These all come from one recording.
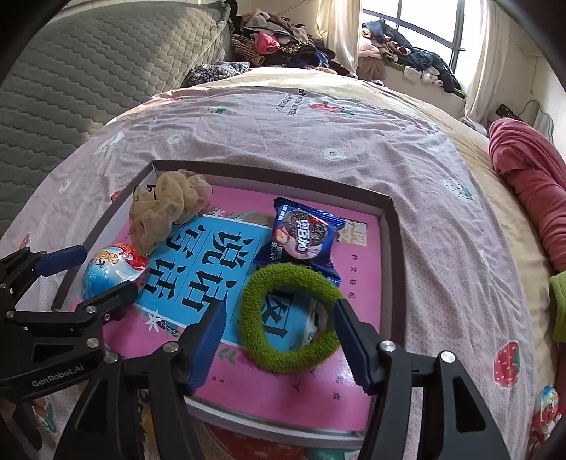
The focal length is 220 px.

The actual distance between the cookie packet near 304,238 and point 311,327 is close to 7.1 centimetres.
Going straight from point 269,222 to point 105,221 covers 19.2 centimetres.
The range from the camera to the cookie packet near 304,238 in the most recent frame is 17.6 centimetres.
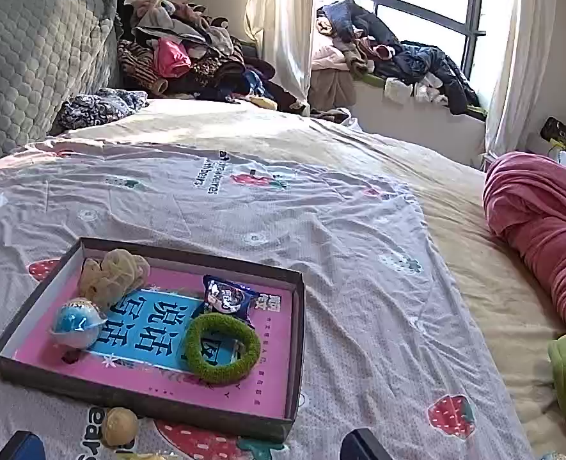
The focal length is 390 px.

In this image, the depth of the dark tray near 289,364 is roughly 39.6 centimetres.
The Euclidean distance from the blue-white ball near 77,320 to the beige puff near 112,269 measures 9.9 centimetres.
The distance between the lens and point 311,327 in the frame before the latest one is 15.9 centimetres.
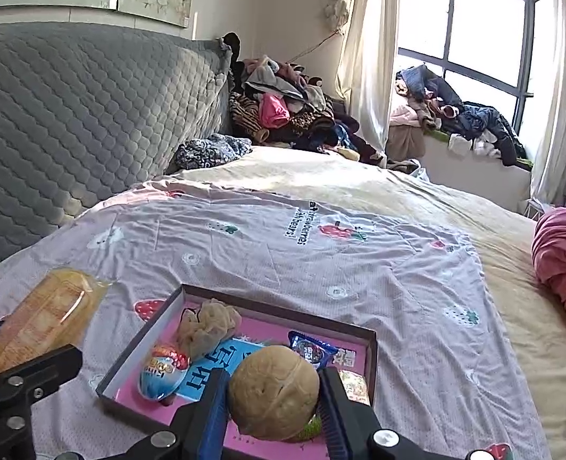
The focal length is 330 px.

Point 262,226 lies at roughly 74.7 centimetres from the camera.
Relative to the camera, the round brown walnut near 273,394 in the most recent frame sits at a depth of 9.4 centimetres.
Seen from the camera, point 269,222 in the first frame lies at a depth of 21.8 centimetres.
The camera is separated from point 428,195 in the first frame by 25.7 centimetres.
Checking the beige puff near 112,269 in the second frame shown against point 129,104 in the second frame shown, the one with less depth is the beige puff near 112,269 in the second frame shown.
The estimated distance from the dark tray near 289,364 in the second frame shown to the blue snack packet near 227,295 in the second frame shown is 10.6 centimetres.
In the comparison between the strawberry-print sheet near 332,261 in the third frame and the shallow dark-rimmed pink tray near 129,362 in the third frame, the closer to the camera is the shallow dark-rimmed pink tray.
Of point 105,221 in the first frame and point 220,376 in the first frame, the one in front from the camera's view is point 220,376 in the first frame.
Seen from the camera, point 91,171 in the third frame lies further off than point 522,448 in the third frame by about 57.5 centimetres.
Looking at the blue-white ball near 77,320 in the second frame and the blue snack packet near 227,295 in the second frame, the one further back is the blue snack packet.
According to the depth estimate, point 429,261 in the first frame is 18.6 centimetres from the camera.
